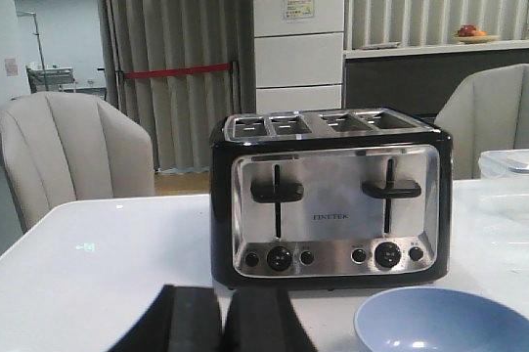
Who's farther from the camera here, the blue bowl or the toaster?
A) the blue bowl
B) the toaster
B
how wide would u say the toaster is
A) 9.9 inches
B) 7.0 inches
A
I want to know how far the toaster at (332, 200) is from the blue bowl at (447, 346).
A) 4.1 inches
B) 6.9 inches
B
